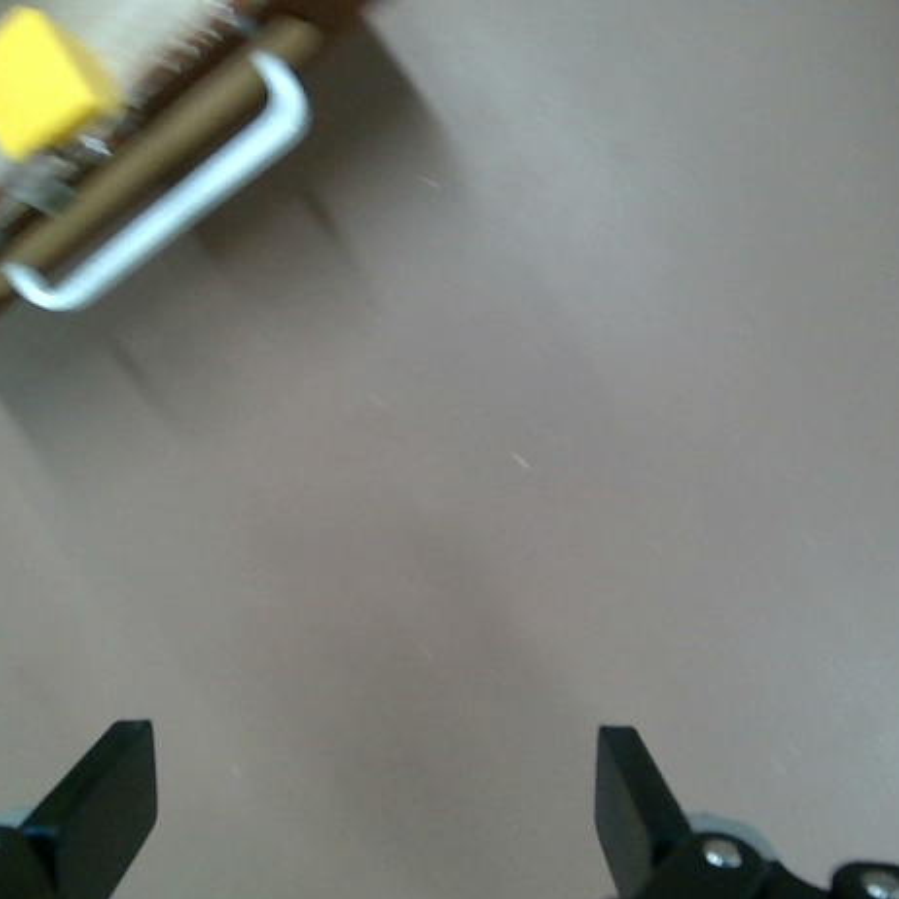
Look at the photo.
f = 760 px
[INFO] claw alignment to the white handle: 5.4 cm left, then 19.3 cm up
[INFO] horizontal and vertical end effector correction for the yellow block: 16.8 cm left, then 21.4 cm up
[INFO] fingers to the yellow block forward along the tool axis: 19.7 cm
